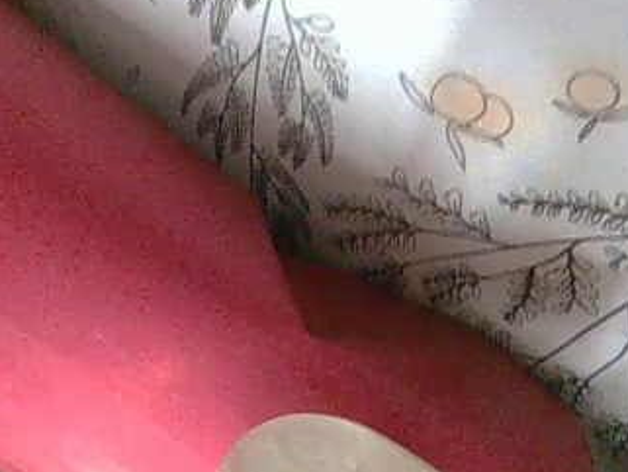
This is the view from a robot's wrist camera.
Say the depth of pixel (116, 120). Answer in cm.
14.0 centimetres
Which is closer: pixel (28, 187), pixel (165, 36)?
Pixel (28, 187)
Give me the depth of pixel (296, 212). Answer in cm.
16.8 centimetres
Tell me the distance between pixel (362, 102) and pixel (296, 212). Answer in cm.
4.0 centimetres
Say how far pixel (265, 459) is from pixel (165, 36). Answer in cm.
8.9 centimetres
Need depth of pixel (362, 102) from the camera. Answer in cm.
13.4 centimetres
